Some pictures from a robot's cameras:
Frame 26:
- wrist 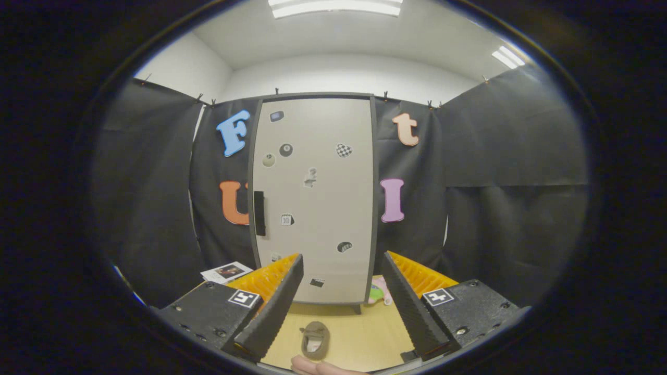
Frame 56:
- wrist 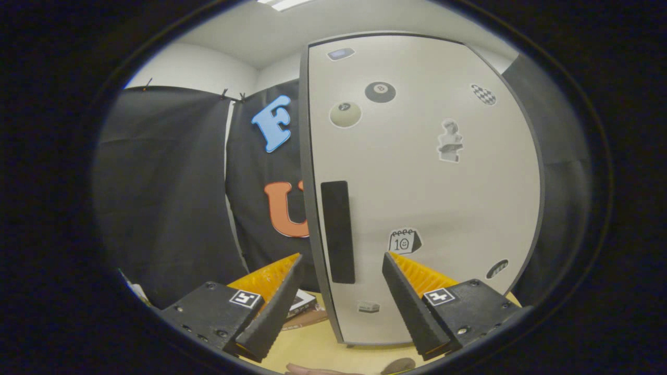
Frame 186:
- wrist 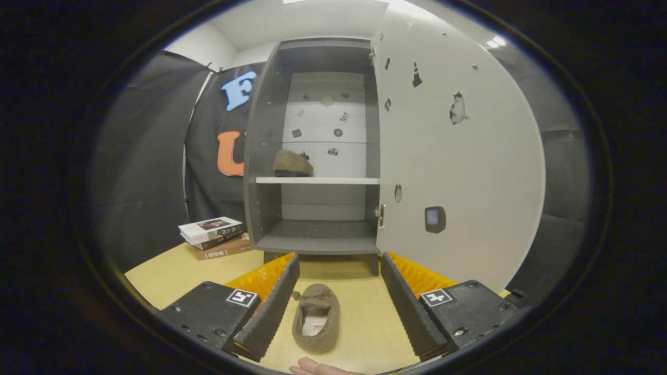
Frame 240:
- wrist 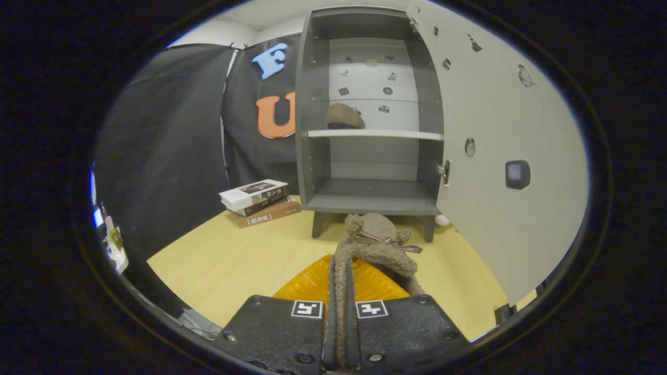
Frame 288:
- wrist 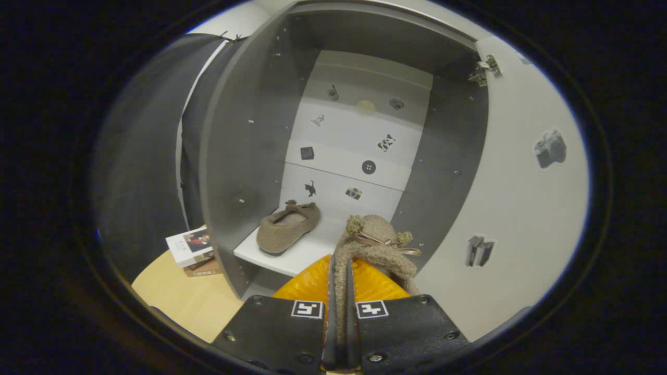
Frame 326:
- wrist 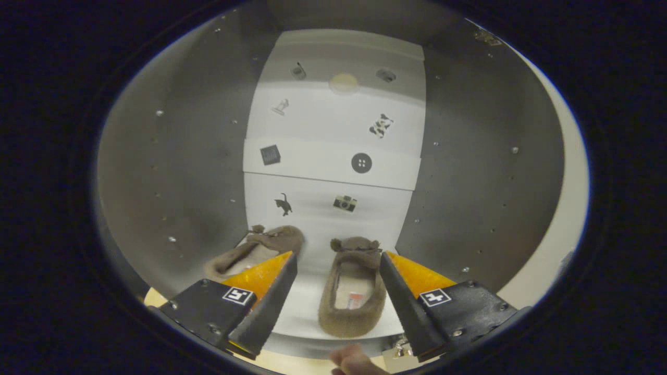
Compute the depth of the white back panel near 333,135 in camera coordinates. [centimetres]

30.0 centimetres or so.

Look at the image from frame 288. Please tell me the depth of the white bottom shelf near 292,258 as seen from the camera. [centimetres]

32.5 centimetres or so.

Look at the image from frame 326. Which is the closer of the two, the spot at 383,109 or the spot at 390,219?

The spot at 383,109, I think.

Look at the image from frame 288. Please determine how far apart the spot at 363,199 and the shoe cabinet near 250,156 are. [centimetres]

Close to 33.4 centimetres.

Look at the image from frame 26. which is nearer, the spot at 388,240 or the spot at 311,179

The spot at 311,179 is closer.

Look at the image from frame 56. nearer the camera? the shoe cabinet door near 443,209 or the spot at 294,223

That's the shoe cabinet door near 443,209.

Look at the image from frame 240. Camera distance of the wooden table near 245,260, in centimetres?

Close to 16.5 centimetres.

